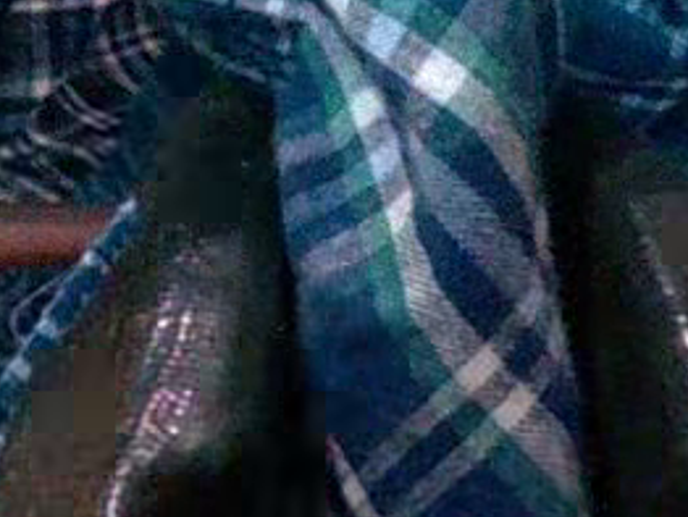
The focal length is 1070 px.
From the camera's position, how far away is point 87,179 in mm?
130

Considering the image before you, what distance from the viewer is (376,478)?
0.219 feet

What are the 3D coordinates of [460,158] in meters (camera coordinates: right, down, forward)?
(0.007, -0.006, 0.068)

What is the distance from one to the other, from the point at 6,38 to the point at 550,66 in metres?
0.064

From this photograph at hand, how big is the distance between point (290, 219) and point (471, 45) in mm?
17

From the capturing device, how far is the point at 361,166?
0.069 m

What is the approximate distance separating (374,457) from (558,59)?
0.046 metres

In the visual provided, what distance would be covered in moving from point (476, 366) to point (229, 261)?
0.65 inches

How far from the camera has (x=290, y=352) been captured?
0.065m

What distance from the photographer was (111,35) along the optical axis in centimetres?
12.2

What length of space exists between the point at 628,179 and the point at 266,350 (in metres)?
0.030

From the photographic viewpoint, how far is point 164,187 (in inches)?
3.03

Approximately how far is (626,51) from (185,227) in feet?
0.164

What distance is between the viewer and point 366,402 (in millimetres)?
66

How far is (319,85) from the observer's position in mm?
74

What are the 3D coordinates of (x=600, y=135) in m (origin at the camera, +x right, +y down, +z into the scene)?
(0.021, -0.010, 0.086)

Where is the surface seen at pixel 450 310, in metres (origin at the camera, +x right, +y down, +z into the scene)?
(0.006, 0.003, 0.065)

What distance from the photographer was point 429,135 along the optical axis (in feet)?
0.224
